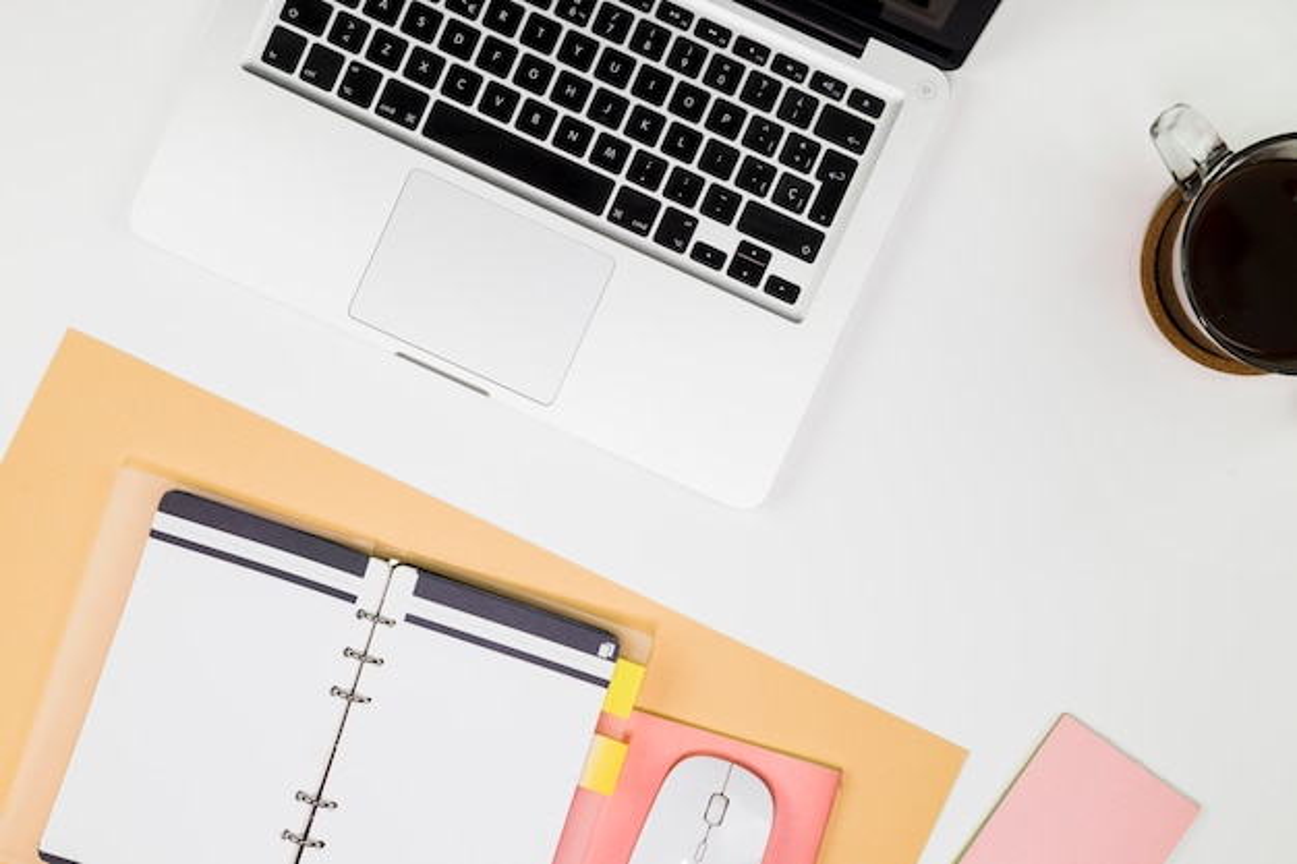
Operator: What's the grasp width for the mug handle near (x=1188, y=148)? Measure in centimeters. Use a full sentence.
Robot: The true width of the mug handle near (x=1188, y=148) is 4.0 cm.
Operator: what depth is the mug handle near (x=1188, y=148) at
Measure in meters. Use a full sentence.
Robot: The range from the camera to the mug handle near (x=1188, y=148) is 0.903 m.
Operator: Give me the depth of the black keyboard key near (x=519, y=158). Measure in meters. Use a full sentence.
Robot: From the viewpoint of this photo, the black keyboard key near (x=519, y=158) is 0.892 m away.
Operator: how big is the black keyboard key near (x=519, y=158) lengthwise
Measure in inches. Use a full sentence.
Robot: The longest measurement of the black keyboard key near (x=519, y=158) is around 3.5 in.
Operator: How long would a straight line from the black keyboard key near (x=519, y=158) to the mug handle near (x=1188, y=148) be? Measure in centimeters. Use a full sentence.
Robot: As the crow flies, the black keyboard key near (x=519, y=158) to the mug handle near (x=1188, y=148) is 31.0 cm.
